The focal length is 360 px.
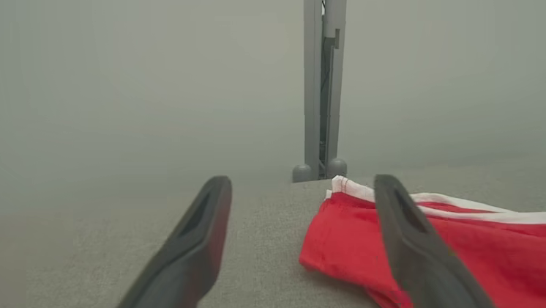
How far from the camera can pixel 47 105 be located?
0.653 metres

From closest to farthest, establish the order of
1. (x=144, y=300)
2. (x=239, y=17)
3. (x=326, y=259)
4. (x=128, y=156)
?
(x=144, y=300), (x=326, y=259), (x=239, y=17), (x=128, y=156)

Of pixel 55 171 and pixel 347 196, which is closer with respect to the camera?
pixel 347 196

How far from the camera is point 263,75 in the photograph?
2.139 ft

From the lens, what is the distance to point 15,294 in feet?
1.015

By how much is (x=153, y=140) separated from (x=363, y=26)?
43.8 centimetres

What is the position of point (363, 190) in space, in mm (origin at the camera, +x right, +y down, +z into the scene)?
(93, 37, 361)

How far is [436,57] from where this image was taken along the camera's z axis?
66.1cm

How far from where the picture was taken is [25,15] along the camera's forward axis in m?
0.585

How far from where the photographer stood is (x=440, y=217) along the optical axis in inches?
12.59

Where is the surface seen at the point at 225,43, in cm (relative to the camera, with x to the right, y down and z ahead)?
(-7.9, -18.7, 62.3)

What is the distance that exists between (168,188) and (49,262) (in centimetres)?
39.8

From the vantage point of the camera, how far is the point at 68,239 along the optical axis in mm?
378

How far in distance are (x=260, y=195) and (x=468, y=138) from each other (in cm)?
55.1

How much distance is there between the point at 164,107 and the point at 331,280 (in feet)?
1.597

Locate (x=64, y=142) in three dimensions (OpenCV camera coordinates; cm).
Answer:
(-37.7, -2.0, 68.6)

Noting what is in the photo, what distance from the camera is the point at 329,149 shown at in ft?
2.451

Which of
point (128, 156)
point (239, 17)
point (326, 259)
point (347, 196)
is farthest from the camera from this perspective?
point (128, 156)

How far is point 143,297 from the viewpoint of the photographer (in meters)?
0.066

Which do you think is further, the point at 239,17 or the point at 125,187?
the point at 125,187

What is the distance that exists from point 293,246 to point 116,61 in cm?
47.1

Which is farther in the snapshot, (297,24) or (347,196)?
(297,24)

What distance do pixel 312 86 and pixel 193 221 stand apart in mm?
612
